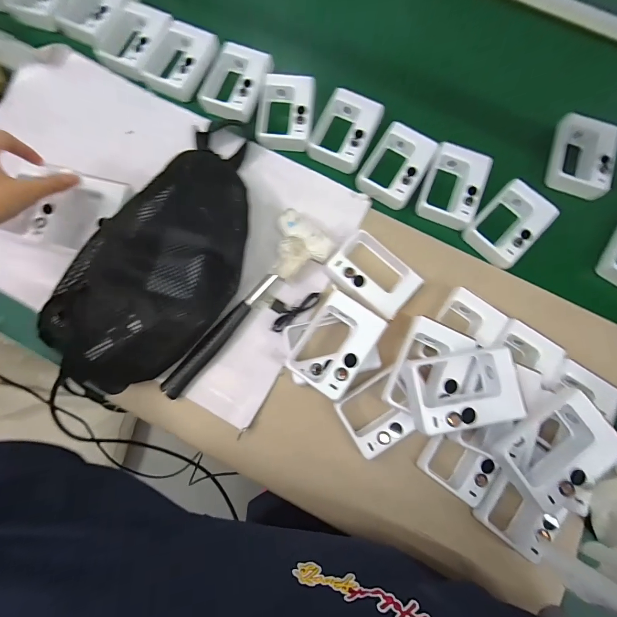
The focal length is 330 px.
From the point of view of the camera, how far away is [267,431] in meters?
0.354

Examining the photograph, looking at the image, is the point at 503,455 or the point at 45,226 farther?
the point at 45,226

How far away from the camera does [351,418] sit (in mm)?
362

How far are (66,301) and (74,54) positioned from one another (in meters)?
0.361

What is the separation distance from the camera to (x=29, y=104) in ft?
1.433

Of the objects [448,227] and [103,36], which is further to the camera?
[103,36]

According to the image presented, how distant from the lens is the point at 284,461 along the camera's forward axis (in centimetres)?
34.8

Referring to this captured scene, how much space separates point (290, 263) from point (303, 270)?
1.27 inches

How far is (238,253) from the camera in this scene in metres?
0.389

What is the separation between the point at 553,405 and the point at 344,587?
0.242 metres

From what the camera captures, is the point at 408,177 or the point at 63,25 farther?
the point at 63,25

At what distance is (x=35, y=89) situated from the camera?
17.16 inches

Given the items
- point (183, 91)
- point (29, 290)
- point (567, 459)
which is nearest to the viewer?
point (567, 459)

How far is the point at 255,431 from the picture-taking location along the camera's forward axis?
1.162 feet

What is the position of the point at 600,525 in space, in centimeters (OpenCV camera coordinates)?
(29.2, 21.7, 33.2)

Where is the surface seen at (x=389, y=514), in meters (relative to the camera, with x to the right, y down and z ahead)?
(0.088, 0.222, 0.358)

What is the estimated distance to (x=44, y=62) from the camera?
1.418ft

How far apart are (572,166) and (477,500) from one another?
1.433 ft

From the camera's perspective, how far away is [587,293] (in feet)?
1.476

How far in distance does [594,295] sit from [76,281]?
619 millimetres

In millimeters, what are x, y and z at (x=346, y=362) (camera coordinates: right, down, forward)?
(38, 53, 325)

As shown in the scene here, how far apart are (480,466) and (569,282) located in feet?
1.006

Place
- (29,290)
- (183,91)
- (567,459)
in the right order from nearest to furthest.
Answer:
(567,459) < (29,290) < (183,91)
